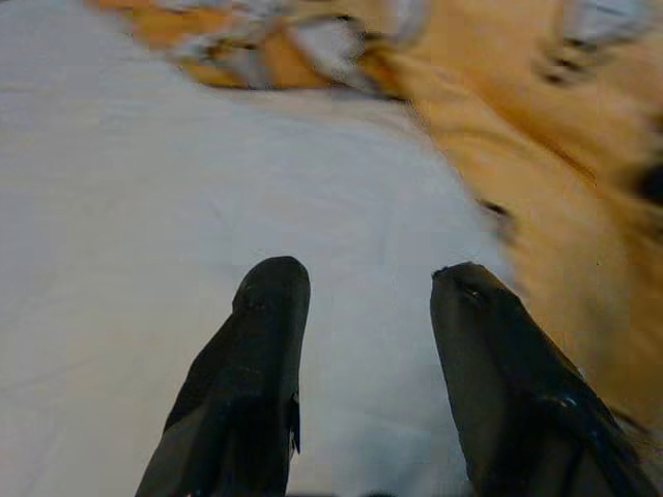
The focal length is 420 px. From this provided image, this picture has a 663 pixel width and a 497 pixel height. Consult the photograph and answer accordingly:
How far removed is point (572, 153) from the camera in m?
0.337

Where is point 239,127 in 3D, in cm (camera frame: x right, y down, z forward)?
(-9.9, -12.7, 43.8)

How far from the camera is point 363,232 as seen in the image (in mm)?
325

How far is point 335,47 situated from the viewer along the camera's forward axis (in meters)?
0.448

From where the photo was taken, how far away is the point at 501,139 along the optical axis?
35.4 cm

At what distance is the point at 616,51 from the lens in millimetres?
317

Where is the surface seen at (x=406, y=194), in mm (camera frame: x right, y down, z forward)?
(58, -45, 345)

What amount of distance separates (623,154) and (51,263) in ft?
1.494

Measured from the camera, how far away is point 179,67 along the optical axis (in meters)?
0.537

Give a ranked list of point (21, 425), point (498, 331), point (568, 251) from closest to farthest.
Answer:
point (498, 331) < point (21, 425) < point (568, 251)

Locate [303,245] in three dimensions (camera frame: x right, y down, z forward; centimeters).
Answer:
(-2.5, -0.3, 32.4)

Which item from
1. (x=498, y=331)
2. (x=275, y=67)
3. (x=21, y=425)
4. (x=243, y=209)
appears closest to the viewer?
(x=498, y=331)

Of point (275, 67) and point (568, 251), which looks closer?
point (568, 251)

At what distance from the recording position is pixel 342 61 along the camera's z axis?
446 mm

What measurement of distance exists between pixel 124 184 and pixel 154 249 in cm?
10.1

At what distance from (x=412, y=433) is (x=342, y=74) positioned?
358 millimetres

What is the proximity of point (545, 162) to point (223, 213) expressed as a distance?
0.875 feet

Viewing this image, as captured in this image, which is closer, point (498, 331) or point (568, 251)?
point (498, 331)

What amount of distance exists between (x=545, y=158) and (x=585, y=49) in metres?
0.087

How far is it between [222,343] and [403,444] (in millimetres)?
226

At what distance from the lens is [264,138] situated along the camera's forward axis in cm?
42.1

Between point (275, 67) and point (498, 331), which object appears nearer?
point (498, 331)

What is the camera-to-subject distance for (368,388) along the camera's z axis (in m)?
0.262
